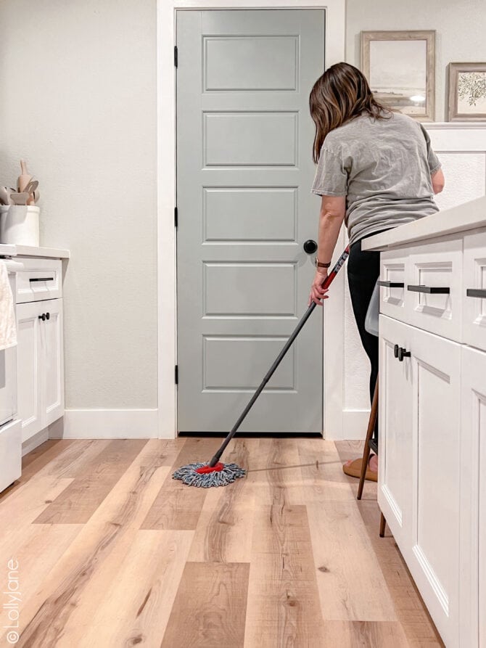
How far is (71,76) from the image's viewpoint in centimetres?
332

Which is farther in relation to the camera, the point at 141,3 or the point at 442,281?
the point at 141,3

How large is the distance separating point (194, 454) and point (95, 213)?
1317 mm

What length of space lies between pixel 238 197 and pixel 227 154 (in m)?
0.22

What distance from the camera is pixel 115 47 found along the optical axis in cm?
330

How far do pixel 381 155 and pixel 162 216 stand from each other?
129 centimetres

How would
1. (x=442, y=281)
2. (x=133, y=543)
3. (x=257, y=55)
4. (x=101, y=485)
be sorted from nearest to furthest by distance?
1. (x=442, y=281)
2. (x=133, y=543)
3. (x=101, y=485)
4. (x=257, y=55)

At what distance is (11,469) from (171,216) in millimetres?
1461

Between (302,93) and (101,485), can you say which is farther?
(302,93)

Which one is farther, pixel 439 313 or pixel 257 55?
pixel 257 55

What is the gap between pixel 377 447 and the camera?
2.15m

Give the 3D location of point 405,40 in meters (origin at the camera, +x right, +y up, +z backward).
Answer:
(0.79, 1.38, -3.21)

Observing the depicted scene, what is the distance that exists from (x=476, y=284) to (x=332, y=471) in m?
1.86

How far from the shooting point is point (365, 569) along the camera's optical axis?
6.10ft

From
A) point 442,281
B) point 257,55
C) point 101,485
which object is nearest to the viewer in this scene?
point 442,281

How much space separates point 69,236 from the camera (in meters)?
3.38

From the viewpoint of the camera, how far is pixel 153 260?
3381mm

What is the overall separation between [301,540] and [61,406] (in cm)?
169

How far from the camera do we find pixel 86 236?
11.1 feet

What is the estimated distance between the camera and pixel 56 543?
2045 millimetres

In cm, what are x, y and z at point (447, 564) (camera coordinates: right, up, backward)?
(40, -47, -128)

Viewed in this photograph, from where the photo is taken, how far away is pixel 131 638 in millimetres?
1488

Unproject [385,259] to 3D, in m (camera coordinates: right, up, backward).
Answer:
(0.43, 0.19, -1.97)
